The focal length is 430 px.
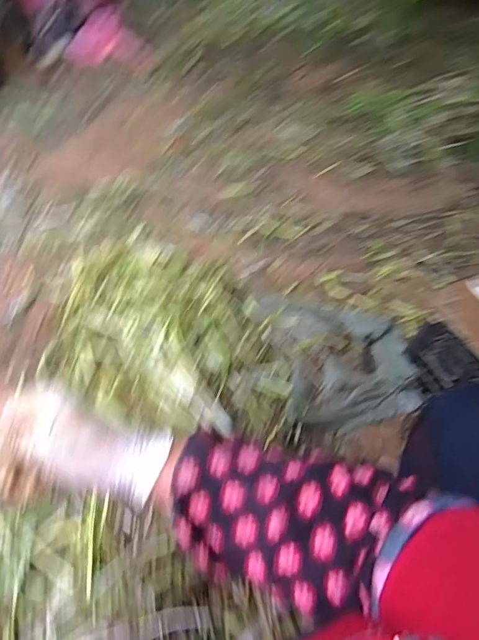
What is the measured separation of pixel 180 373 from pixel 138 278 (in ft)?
1.17

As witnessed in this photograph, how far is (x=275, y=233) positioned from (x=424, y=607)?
3.672 ft

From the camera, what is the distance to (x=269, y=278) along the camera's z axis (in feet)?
3.76

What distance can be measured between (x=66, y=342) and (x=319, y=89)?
160.8cm

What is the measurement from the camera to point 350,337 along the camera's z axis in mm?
1045

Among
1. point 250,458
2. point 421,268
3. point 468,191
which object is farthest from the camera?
point 468,191

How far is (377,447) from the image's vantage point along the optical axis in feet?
2.87

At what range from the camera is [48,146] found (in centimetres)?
150.3

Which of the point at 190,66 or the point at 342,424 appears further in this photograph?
the point at 190,66

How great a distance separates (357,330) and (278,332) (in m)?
0.20

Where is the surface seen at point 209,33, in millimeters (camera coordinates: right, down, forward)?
(-153, -1456, 2204)

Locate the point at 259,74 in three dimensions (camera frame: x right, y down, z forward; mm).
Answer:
(93, -1132, 2000)

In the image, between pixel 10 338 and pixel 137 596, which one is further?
pixel 10 338

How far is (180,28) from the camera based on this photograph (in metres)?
2.20

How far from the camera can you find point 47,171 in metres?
1.42

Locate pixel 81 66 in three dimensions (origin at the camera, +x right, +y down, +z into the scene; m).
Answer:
(-0.686, -1.100, 1.878)

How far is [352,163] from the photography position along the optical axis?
5.197 ft

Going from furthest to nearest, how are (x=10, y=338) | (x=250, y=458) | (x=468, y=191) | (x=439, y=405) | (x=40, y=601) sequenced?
(x=468, y=191), (x=10, y=338), (x=40, y=601), (x=439, y=405), (x=250, y=458)

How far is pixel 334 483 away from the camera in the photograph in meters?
0.32

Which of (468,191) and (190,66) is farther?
(190,66)

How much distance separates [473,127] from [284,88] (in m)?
0.80

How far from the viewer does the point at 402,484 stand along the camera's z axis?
0.31 metres

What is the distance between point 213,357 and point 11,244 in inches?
29.19
